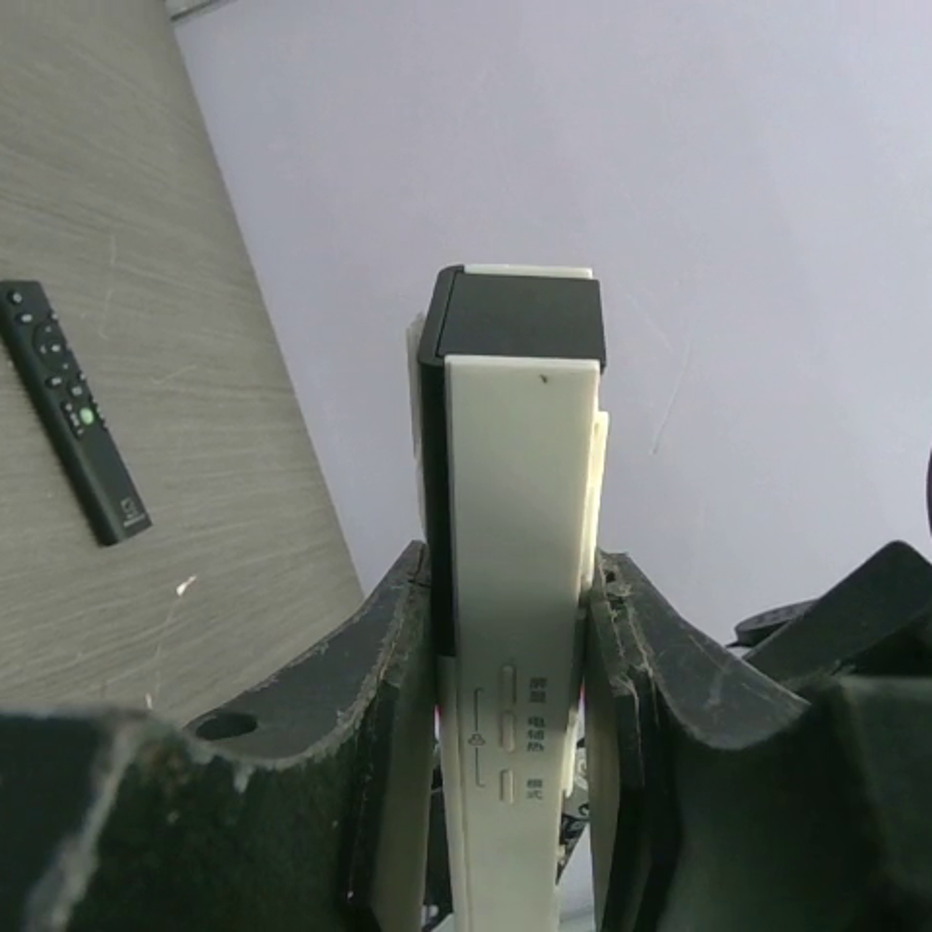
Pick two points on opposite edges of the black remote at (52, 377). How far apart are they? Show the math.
Physical size: about 14.9 cm
Opposite edges: (7, 282), (128, 536)
Size in pixels = sqrt((128 - 7)^2 + (536 - 282)^2) = 281 px
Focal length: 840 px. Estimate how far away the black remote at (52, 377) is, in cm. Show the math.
Depth = focal length * physical size / size in pixels = 840 * 14.9 / 281 = 44.5 cm
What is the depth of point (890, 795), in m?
0.032
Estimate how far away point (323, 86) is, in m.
0.842
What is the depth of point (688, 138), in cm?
80.5
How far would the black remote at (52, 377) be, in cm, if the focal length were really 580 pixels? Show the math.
Depth = focal length * physical size / size in pixels = 580 * 14.9 / 281 = 30.8 cm
